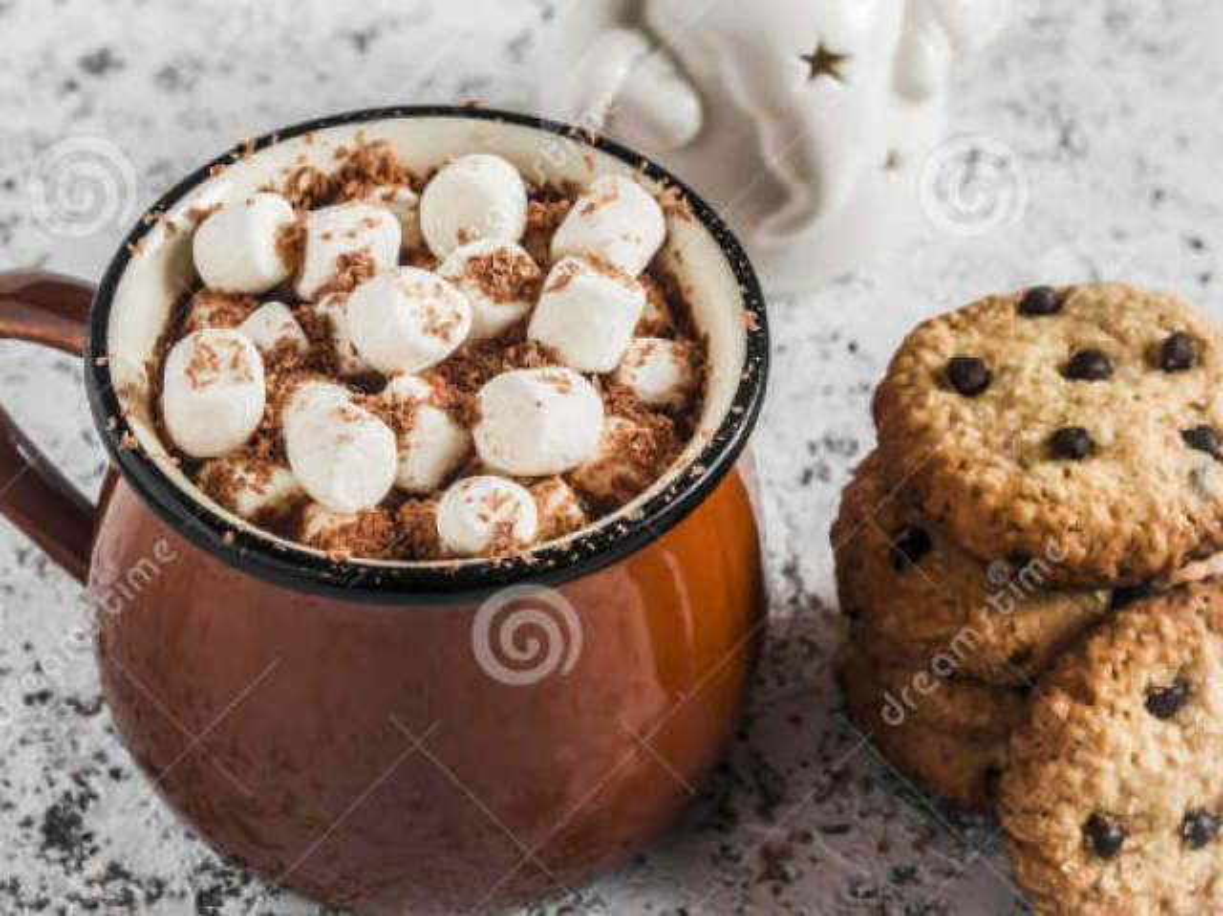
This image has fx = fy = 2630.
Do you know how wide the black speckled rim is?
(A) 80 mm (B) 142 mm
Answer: A
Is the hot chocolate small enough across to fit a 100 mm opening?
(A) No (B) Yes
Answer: B
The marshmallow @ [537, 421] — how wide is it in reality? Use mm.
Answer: 13 mm
